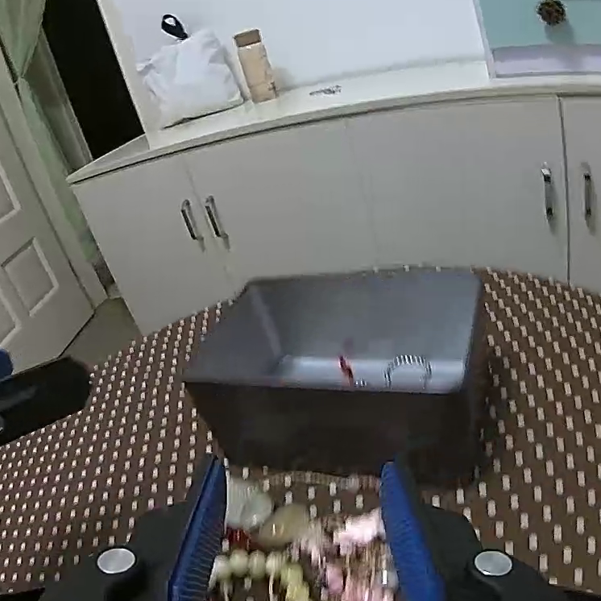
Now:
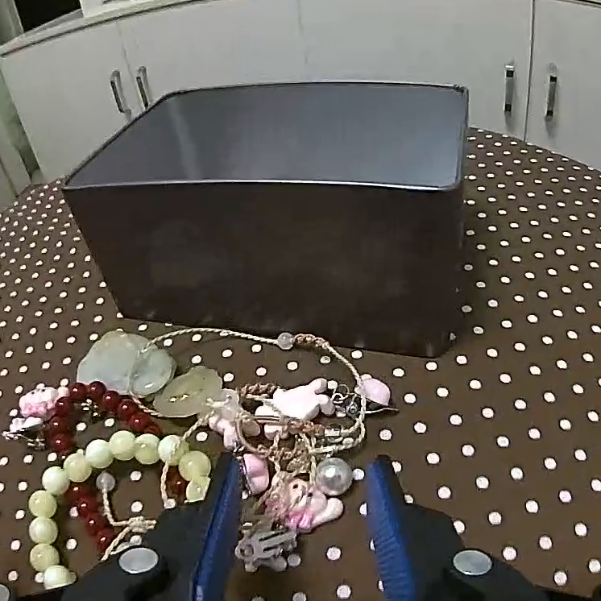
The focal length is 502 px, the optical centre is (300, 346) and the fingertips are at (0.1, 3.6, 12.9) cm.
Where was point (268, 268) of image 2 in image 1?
[338, 425]
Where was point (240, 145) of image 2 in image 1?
[312, 331]
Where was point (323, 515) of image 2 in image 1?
out of view
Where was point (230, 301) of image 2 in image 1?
[311, 452]
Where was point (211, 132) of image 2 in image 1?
[288, 318]
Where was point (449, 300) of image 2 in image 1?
[473, 445]
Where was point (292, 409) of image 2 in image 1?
[359, 534]
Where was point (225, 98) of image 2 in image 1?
[295, 289]
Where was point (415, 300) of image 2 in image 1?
[445, 453]
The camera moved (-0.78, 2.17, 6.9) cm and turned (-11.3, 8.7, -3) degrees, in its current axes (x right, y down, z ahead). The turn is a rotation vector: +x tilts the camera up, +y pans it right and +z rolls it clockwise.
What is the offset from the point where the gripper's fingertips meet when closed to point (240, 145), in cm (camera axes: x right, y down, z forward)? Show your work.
In image 1: (312, 331)
Lens distortion: too large to triangulate
Estimated depth ≈ 23.0 cm
Right of the camera ≈ -2.9 cm
Down from the camera ≈ -9.9 cm
From the fingertips = (right, down, depth) - fingertips = (-2.9, -9.9, 23.0) - (0.1, 3.6, 12.9) = (-3.0, -13.5, 10.1) cm
Between the fingers? no
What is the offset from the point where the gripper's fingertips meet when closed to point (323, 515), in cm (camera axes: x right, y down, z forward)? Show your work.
In image 1: out of view, so can't triangulate
Estimated depth ≈ 13.7 cm
Right of the camera ≈ 0.7 cm
Down from the camera ≈ 4.8 cm
From the fingertips = (right, down, depth) - fingertips = (0.7, 4.8, 13.7) - (0.1, 3.6, 12.9) = (0.6, 1.2, 0.8) cm
Between the fingers? maybe
